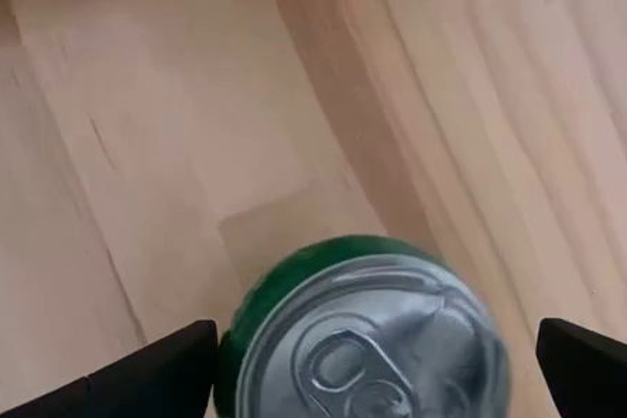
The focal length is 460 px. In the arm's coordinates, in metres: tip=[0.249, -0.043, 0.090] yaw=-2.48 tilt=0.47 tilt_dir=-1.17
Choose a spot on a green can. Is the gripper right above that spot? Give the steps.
Green can: pixel (363, 383)
Going straight down, the gripper lands at: (384, 335)
Offset right in the picture ≈ -0.008 m
Offset up in the picture ≈ -0.008 m
Picture right, in the arm's axes = (cos(yaw), sin(yaw)) = (cos(-2.48), sin(-2.48)) = (-0.789, -0.614)
Picture up, in the arm's axes = (-sin(yaw), cos(yaw)) = (0.614, -0.789)
Move = offset right × picture right + offset up × picture up = -0.008 × (-0.789, -0.614) + (-0.008) × (0.614, -0.789) = (0.001, 0.011) m
Target = tip + move = (0.249, -0.043) + (0.001, 0.011) = (0.250, -0.032) m
Length of the move = √(0.001² + 0.011²) = 0.011 m
Lined up (within 0.02 m)? 0.011 < 0.02, so yes
